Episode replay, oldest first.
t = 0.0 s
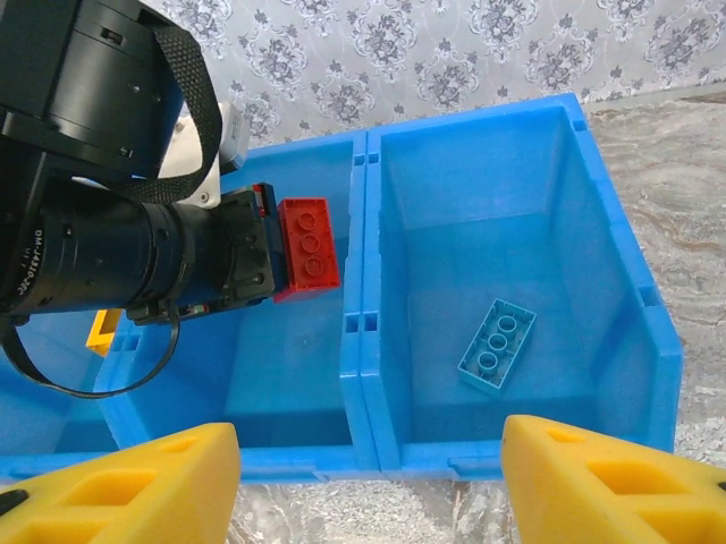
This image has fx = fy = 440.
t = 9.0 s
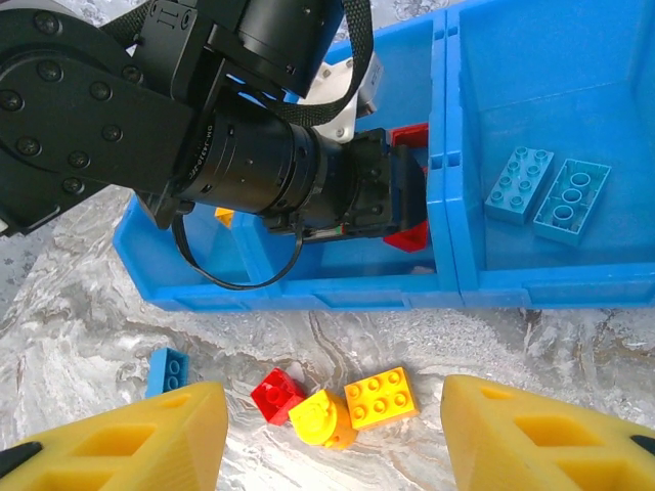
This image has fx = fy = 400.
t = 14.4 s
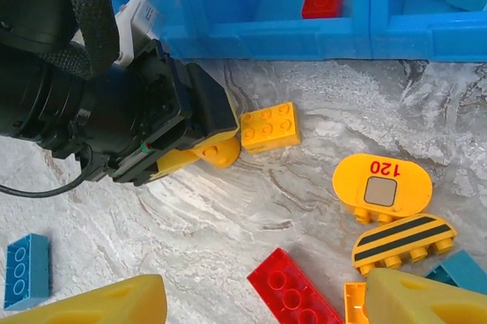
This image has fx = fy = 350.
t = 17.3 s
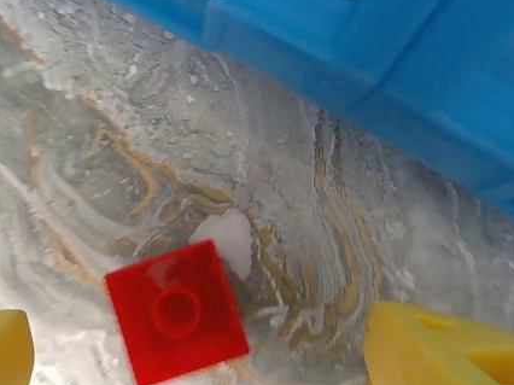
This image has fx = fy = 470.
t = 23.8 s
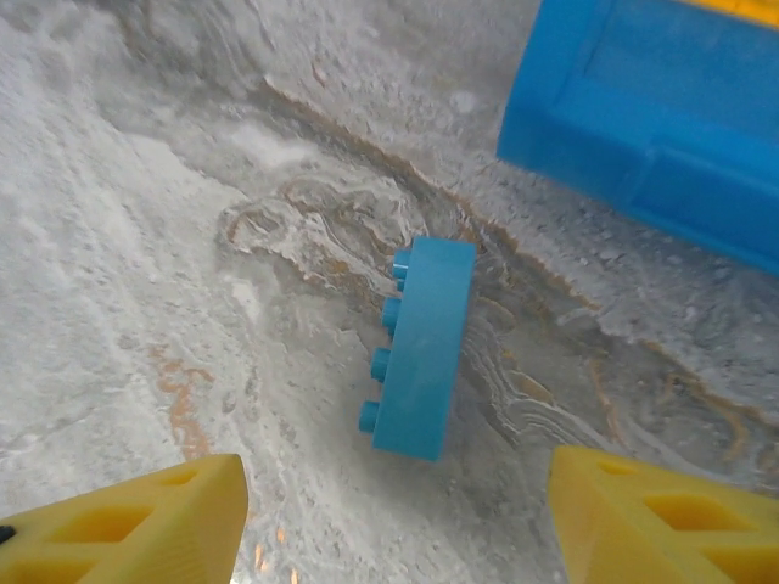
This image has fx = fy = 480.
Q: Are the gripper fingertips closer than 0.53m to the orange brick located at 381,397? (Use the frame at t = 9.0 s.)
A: Yes.
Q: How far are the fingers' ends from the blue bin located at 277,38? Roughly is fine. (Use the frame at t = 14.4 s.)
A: Something like 0.24m.
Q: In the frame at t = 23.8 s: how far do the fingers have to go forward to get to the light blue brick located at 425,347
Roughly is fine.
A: 0.05m in the pointing direction.
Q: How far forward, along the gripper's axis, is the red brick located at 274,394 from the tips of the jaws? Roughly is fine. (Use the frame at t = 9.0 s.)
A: The red brick located at 274,394: 0.18m.
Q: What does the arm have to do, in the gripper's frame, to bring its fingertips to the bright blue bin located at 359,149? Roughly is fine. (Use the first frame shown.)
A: 0.00m left, 0.01m up and 0.27m forward, gripper frame.
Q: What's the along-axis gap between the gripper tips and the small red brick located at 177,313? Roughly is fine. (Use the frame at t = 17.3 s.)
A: About 0.03m, forward only.
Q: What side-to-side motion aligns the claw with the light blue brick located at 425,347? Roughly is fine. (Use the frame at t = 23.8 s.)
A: It's 0.01m right.
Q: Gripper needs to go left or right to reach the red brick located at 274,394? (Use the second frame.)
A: left
